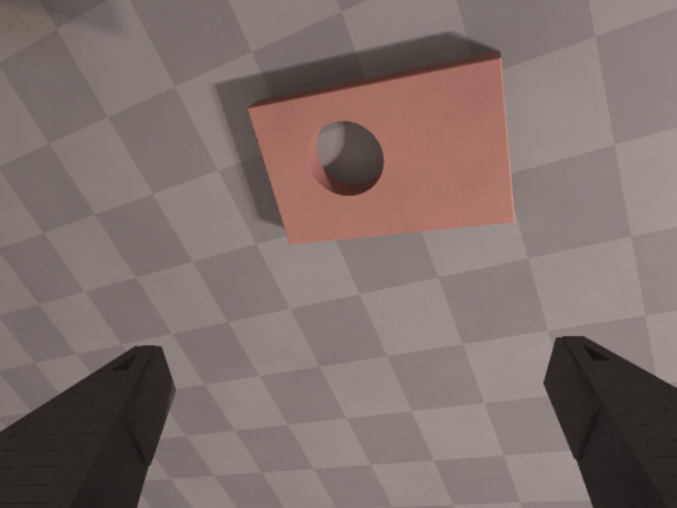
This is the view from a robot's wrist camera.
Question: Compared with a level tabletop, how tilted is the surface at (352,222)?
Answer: about 0 degrees

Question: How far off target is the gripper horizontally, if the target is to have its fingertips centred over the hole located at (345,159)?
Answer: about 0.030 metres

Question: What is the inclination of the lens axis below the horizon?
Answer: about 57 degrees

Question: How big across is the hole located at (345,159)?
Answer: about 0.033 metres

